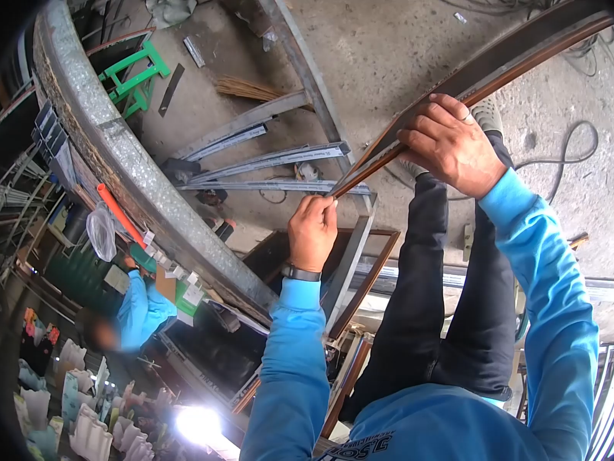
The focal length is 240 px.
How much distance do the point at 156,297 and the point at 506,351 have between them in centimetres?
182.9

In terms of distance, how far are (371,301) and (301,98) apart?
5.177ft

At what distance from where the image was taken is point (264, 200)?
1.56 m

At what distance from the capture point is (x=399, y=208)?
1096 mm

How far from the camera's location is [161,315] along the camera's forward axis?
1431 millimetres

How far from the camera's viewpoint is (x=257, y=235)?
2170mm

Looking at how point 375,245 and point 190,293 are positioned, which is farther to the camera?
point 375,245

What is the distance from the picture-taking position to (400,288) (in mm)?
564

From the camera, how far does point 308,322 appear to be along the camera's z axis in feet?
1.27

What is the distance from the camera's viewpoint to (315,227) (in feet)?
1.26

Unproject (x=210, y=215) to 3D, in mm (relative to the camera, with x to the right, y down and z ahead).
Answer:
(-925, -147, 2124)

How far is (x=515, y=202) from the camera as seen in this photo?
196mm

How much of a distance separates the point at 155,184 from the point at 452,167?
40.7cm

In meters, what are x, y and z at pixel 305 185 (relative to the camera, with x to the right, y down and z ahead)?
(-0.008, -0.194, 1.013)

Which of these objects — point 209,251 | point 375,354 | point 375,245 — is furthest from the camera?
point 375,245

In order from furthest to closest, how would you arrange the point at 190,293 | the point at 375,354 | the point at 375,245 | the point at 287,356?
1. the point at 375,245
2. the point at 190,293
3. the point at 375,354
4. the point at 287,356

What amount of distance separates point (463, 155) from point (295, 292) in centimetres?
32.8

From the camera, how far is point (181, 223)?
355 millimetres

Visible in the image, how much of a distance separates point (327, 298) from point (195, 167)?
1342mm

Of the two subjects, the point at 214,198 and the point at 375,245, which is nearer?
the point at 375,245

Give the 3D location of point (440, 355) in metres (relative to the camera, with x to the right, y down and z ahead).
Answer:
(0.275, 0.262, 0.385)

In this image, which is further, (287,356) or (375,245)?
(375,245)

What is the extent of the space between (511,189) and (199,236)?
47.2cm
